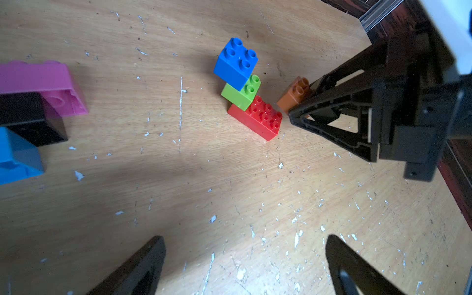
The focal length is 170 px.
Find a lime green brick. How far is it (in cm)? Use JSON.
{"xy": [241, 98], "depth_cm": 17.3}
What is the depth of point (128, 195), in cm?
13.2
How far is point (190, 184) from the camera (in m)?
0.16
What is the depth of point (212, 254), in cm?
14.7
